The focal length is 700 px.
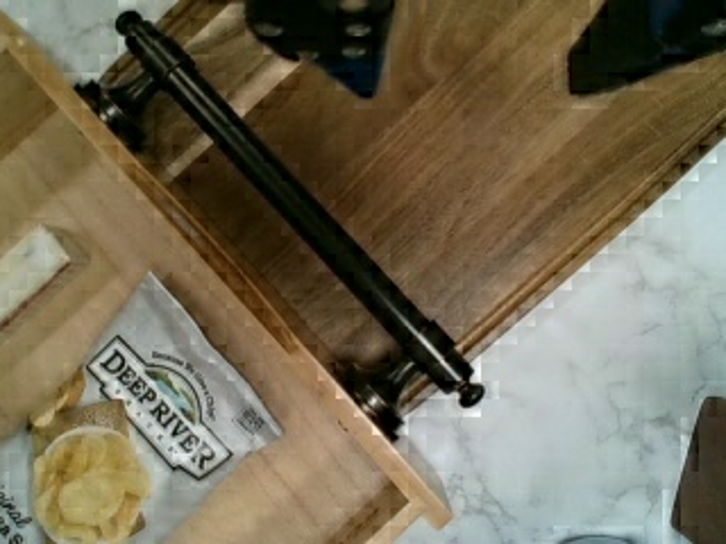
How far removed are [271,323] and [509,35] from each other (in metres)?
0.25

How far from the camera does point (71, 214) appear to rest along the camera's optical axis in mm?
460

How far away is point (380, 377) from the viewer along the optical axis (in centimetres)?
37.9

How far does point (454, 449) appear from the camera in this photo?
1.502ft

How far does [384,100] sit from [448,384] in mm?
198

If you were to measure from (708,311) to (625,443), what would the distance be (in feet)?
0.33

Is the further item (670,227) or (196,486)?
(670,227)

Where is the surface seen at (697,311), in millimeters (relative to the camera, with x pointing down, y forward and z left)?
(25, 454, -212)

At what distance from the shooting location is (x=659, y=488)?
0.45 meters

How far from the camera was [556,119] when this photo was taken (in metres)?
0.46

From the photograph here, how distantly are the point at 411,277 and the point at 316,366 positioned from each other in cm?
12.0

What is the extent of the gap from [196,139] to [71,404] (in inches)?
7.41

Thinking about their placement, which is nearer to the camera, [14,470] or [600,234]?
[14,470]

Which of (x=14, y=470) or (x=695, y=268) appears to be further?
(x=695, y=268)

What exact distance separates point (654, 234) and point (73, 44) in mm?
415

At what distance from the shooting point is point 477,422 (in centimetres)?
45.8

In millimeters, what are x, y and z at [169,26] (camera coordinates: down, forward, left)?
(-170, 480, 134)

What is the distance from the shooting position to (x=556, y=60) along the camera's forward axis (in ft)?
1.52

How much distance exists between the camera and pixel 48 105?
1.479 ft

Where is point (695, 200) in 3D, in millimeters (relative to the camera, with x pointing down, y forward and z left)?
(-46, 458, -213)

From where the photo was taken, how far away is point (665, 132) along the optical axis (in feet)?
1.50
